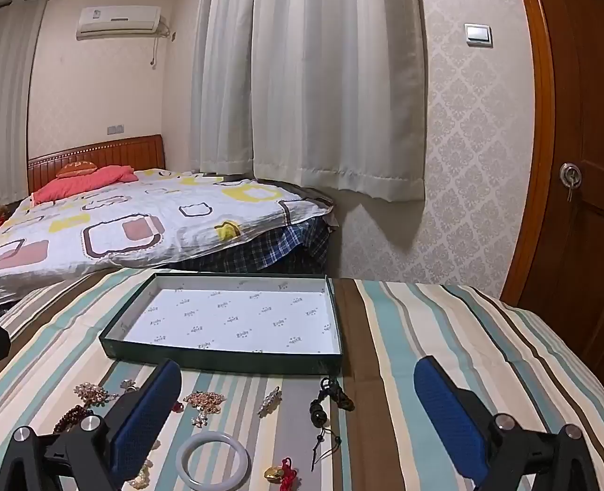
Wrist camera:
Query: Camera-to-surface at 346,322 range? Reply in plain English.
Result: It's roughly 0.438 metres from the lens.
Query: I'd like to know the distance between the surface at 150,75 and the surface at 459,455. Reply in plain English.
Result: About 3.199 metres, straight-line.
Query: Looking at this photo, what's the depth of the surface at 459,455? Reply in plain English.
Result: Around 0.060 metres.
Query: Order the surface at 273,199 and the surface at 420,424 by distance to the camera: which is closest? Reply in plain English.
Result: Closer: the surface at 420,424
